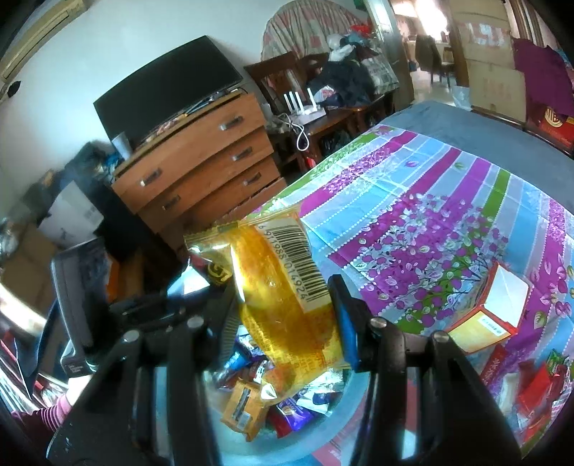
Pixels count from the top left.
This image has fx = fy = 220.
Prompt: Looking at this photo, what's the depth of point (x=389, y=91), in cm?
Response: 150.4

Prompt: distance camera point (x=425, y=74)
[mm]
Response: 2600

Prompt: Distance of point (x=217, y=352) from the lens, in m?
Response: 0.066

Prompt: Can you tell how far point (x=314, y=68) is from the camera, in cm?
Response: 148.4

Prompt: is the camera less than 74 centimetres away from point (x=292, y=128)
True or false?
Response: False.

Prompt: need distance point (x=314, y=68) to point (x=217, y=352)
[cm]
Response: 200.2

